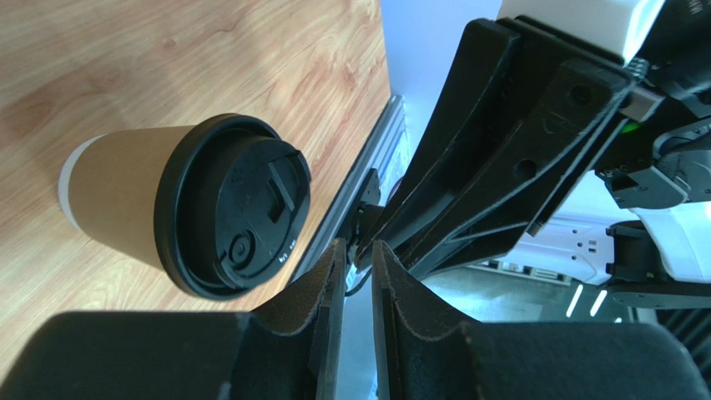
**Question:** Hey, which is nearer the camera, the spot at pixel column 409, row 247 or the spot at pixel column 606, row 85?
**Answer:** That would be the spot at pixel column 606, row 85.

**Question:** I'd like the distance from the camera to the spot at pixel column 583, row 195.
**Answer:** It's about 656 millimetres away.

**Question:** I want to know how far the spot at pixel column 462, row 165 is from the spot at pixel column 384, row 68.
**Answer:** About 500 millimetres, straight-line.

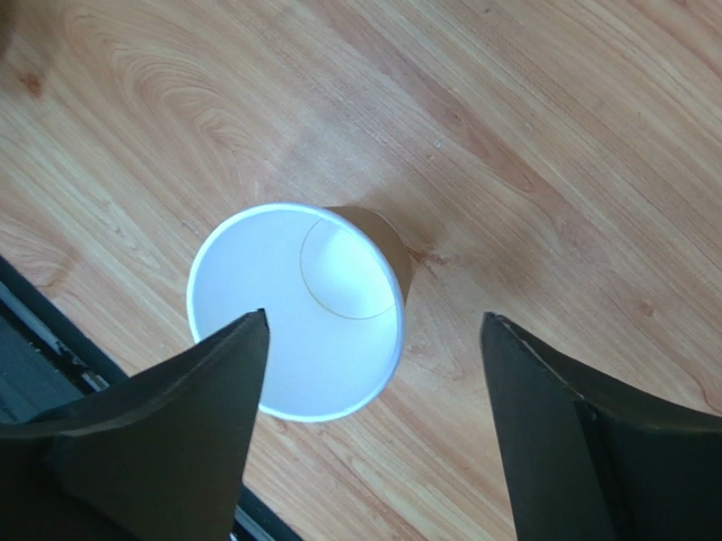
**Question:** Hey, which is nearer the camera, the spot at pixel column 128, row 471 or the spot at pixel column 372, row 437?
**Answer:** That would be the spot at pixel column 128, row 471.

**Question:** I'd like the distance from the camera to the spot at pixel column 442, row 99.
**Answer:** It's about 240 millimetres away.

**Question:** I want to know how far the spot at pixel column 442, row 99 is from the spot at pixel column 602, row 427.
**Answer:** About 202 millimetres, straight-line.

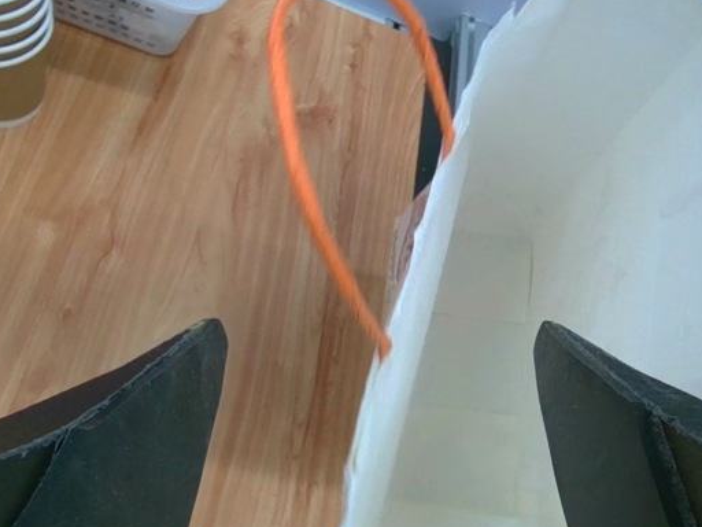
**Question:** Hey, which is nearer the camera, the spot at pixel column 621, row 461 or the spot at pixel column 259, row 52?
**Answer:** That would be the spot at pixel column 621, row 461.

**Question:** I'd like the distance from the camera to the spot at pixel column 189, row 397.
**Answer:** It's about 126 millimetres away.

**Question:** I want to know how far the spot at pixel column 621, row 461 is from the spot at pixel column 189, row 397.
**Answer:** About 84 millimetres, straight-line.

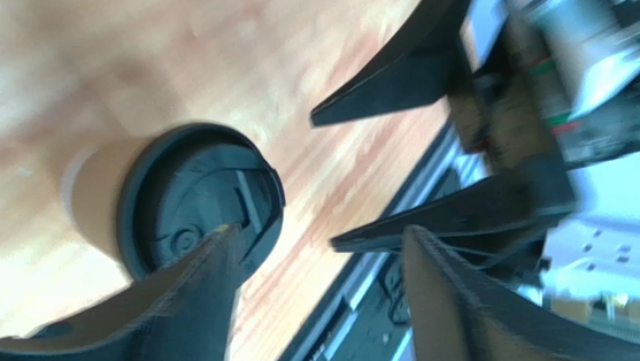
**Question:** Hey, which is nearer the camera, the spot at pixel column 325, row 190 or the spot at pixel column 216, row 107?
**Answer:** That would be the spot at pixel column 216, row 107.

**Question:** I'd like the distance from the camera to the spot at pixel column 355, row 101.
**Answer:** It's about 273 millimetres away.

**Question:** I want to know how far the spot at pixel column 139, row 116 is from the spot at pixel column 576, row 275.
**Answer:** About 405 millimetres, straight-line.

